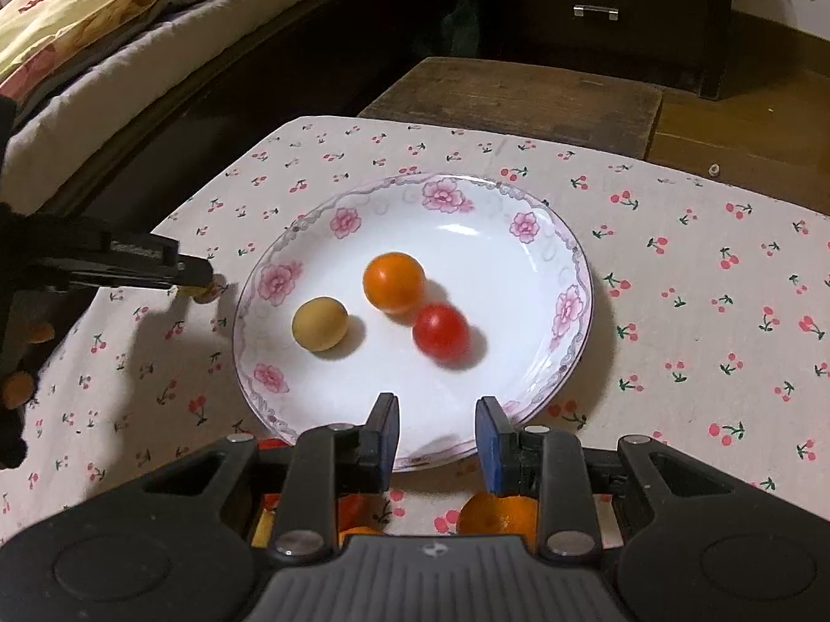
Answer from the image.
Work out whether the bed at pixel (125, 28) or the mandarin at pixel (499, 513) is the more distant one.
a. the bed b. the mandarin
a
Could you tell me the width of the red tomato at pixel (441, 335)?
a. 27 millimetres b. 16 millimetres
a
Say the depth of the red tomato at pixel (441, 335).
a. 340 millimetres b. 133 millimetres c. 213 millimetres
c
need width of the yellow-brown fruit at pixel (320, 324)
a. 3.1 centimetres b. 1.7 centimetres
a
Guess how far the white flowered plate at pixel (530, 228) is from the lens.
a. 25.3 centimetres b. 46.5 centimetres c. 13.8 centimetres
a
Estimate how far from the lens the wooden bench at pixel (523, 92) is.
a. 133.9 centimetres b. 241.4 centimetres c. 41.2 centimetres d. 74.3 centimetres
c
